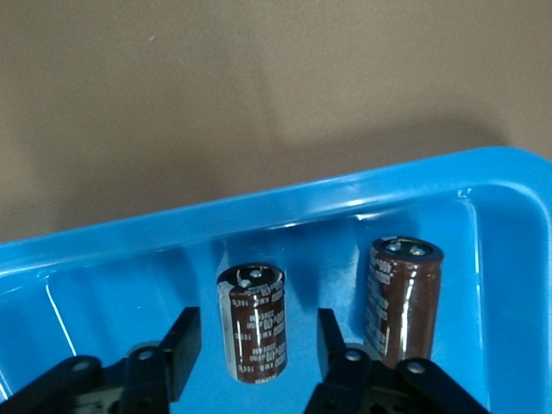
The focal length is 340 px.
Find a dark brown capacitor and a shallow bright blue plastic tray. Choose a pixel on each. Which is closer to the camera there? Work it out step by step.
Dark brown capacitor: at (405, 263), depth ≈ 13.3 cm
Shallow bright blue plastic tray: at (102, 289), depth ≈ 16.9 cm
Depths: 13.3 < 16.9
Answer: dark brown capacitor
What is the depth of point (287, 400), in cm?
18.5
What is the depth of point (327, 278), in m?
0.16
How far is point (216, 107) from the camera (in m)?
0.15
